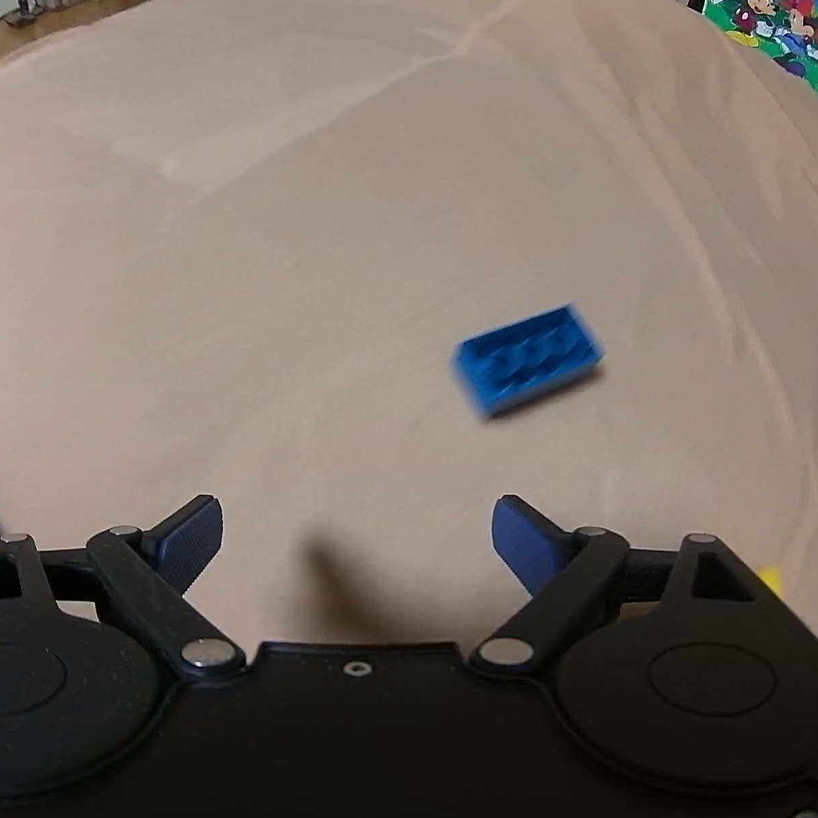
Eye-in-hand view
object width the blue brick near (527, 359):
3.5 cm
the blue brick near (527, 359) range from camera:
20.8 cm
